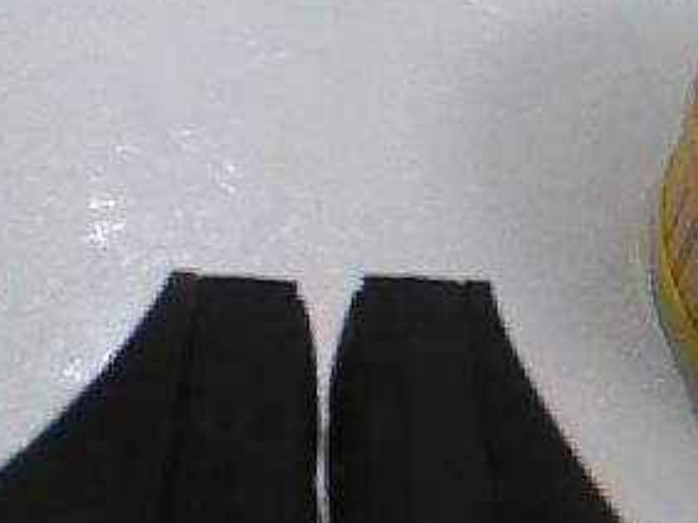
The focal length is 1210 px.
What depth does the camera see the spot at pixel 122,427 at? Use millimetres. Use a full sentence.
The distance from the camera to the spot at pixel 122,427 is 90 mm.
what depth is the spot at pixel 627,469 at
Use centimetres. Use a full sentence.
The distance from the camera to the spot at pixel 627,469 is 41.2 cm.
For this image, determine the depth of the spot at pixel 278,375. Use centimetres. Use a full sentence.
The spot at pixel 278,375 appears at a camera distance of 10.2 cm.
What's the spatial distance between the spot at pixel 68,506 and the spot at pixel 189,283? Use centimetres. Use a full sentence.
Taking depth into account, the spot at pixel 68,506 and the spot at pixel 189,283 are 3.8 cm apart.
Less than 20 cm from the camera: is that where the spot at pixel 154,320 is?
yes
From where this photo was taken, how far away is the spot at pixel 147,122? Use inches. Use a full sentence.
Measured from the camera, the spot at pixel 147,122 is 19.3 in away.
